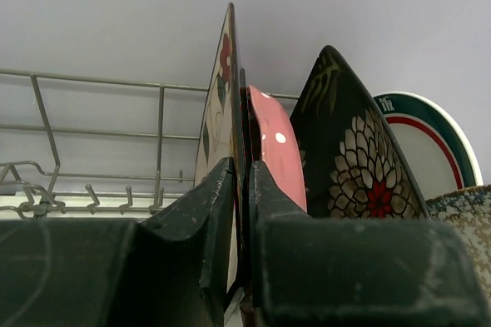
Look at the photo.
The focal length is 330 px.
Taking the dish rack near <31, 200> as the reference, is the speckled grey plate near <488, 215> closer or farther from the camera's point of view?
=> closer
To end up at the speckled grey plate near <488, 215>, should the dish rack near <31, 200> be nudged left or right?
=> right
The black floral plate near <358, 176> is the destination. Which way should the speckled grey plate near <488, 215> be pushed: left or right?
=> left
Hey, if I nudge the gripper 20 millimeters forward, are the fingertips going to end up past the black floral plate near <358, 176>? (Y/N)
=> N
